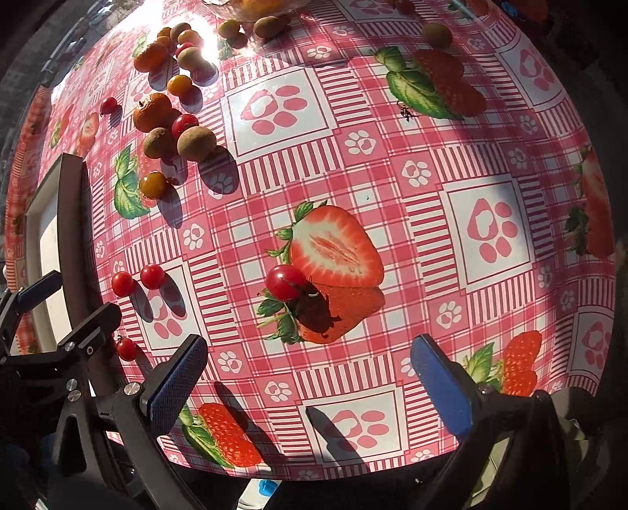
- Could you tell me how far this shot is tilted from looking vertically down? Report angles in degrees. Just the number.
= 7
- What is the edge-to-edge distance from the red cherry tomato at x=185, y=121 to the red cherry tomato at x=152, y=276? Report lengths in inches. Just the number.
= 3.7
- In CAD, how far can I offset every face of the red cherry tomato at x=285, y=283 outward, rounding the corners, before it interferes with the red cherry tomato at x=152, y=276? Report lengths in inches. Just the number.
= 3.3
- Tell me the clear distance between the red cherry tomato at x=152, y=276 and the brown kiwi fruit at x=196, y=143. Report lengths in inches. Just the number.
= 3.1
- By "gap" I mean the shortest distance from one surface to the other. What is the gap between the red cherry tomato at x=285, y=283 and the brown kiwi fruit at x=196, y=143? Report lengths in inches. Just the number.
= 3.5
